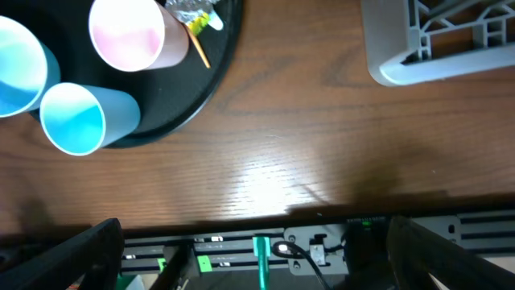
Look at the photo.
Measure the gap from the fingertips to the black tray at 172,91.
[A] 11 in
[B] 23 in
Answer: [A]
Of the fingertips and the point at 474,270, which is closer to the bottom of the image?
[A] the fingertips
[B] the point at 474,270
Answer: [B]
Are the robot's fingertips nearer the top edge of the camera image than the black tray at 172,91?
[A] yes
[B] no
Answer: [B]
